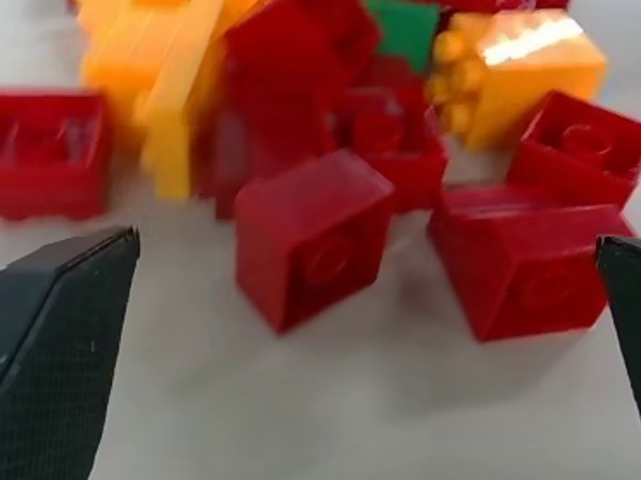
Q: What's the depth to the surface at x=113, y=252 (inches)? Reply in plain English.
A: Along the camera's viewing axis, the surface at x=113, y=252 is 3.6 inches out.
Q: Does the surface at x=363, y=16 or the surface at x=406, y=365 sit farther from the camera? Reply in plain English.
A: Depth comparison of the surface at x=363, y=16 and the surface at x=406, y=365: the farther is the surface at x=363, y=16.
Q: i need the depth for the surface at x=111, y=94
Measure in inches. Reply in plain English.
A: The surface at x=111, y=94 is at a depth of 6.9 inches.
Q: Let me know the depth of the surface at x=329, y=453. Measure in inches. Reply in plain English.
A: From the viewpoint of this photo, the surface at x=329, y=453 is 5.5 inches away.
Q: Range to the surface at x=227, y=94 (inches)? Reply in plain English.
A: The distance between the lens and the surface at x=227, y=94 is 7.1 inches.
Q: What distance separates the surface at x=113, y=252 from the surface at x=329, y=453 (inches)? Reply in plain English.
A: The distance of the surface at x=113, y=252 from the surface at x=329, y=453 is about 2.8 inches.
